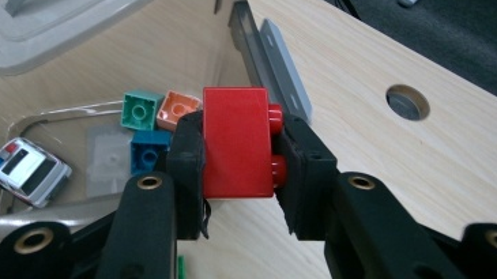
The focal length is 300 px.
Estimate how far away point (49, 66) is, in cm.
32.2
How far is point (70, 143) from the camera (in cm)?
27.8
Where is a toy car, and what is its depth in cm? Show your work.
Location: (26, 170)
Edges: (13, 195), (41, 149)
Span in pixels = √((41 − 13)² + (195 − 149)²) = 54 px
Actual span ≈ 4.0 cm
Depth = focal length × actual span / span in pixels = 300 × 4.0 / 54 = 22.2 cm
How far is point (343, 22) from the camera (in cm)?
39.7
